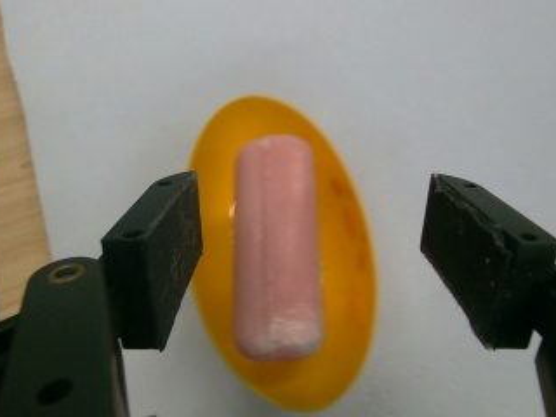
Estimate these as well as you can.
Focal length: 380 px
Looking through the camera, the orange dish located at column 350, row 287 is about 16 cm away.
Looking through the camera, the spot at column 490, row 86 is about 24 cm away.
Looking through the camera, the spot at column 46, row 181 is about 21 cm away.
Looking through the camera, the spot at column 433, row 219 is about 10 cm away.
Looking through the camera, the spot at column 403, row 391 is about 18 cm away.
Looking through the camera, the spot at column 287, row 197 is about 13 cm away.
